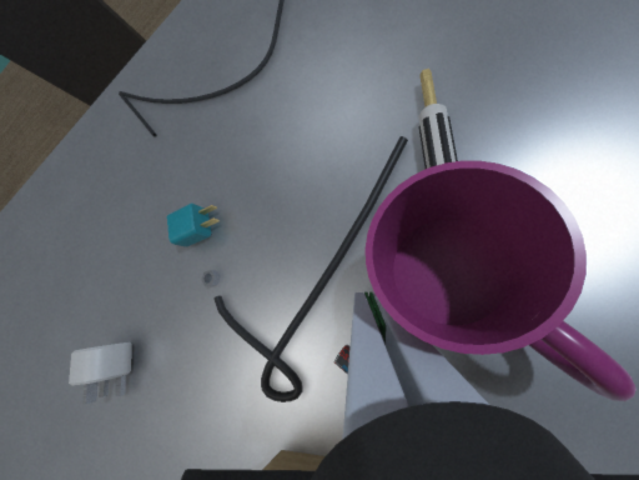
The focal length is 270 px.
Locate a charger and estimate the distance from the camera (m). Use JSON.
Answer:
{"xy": [190, 224], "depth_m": 0.226}

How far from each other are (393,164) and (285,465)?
0.673 feet

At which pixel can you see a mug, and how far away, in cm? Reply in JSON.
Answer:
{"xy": [486, 266], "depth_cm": 15.7}

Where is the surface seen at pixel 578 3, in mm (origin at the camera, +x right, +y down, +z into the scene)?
(164, -150, 171)

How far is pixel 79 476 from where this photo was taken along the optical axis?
0.245m

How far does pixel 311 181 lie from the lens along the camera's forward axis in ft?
0.711

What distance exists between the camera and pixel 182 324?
0.236m

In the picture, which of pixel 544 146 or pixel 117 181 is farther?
pixel 117 181

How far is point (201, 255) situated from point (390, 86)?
0.211 metres

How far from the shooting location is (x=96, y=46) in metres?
1.350

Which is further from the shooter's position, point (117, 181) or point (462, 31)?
point (117, 181)

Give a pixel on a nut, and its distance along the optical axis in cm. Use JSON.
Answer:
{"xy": [207, 276], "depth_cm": 23.2}

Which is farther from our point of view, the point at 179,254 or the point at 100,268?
the point at 100,268

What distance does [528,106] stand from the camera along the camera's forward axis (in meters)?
0.169

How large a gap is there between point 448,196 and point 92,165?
0.411m

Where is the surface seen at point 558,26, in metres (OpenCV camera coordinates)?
(0.153, -0.136, 0.172)

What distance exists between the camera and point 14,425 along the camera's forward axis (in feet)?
0.962

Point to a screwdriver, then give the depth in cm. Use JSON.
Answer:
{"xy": [434, 126], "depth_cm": 17.0}

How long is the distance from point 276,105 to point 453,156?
163 mm

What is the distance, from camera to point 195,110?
28.7cm

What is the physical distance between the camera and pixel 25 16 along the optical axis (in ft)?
3.797

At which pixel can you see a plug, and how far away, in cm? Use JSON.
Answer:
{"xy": [100, 369], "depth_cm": 21.9}
